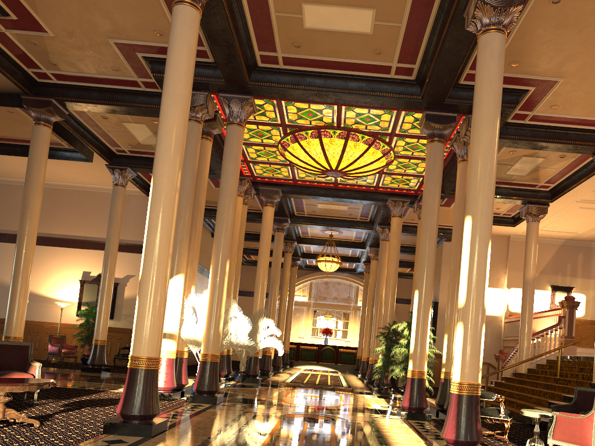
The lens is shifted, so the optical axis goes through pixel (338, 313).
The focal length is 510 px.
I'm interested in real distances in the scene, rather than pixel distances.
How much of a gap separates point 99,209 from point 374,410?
1339 centimetres

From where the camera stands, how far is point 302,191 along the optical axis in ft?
51.8

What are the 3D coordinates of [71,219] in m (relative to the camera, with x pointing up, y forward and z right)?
(3.34, 18.01, -9.54)

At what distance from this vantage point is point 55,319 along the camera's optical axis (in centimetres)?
1775

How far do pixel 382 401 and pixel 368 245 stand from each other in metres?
11.4

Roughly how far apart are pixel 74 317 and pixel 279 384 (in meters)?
8.16

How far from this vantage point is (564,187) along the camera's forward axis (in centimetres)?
1375

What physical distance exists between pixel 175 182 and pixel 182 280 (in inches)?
144

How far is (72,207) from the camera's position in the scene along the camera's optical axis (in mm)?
18035

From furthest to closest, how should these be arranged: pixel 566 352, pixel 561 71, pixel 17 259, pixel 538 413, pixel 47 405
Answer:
1. pixel 566 352
2. pixel 17 259
3. pixel 561 71
4. pixel 47 405
5. pixel 538 413

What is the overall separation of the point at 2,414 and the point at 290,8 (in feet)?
22.0

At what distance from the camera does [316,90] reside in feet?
30.7

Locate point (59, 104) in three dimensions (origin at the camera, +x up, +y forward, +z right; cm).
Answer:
(441, 1066, -592)

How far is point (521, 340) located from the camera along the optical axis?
14.8 m

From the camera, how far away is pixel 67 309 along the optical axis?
17.8 metres

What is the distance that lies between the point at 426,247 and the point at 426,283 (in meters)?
0.70

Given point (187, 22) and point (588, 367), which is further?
point (588, 367)

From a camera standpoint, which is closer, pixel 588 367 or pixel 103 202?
pixel 588 367

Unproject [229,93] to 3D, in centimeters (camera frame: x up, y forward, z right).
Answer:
(417, 962, -212)

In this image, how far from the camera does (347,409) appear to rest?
10258 millimetres

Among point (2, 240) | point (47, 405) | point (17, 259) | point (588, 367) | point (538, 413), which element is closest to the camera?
point (538, 413)

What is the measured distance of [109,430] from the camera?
5.84 metres

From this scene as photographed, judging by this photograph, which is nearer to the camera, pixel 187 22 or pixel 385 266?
pixel 187 22
